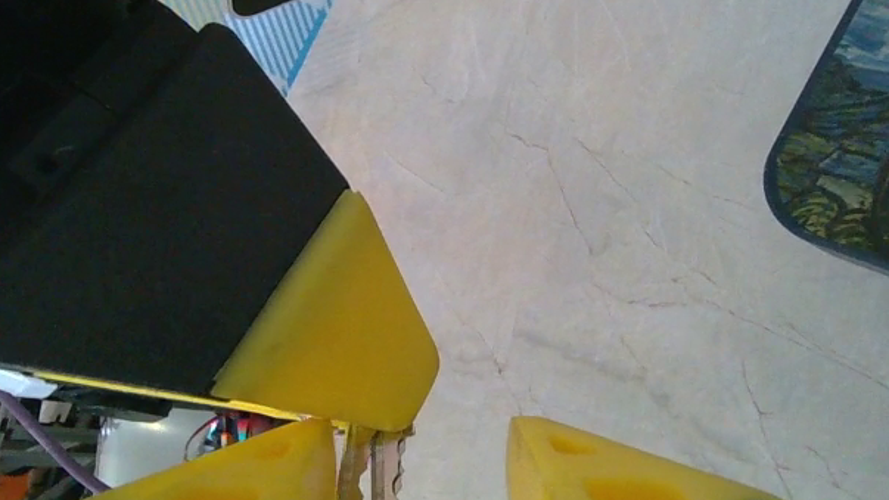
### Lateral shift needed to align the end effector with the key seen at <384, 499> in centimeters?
0.6 centimeters to the left

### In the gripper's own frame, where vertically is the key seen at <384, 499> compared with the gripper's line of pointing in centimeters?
0.9 centimeters down

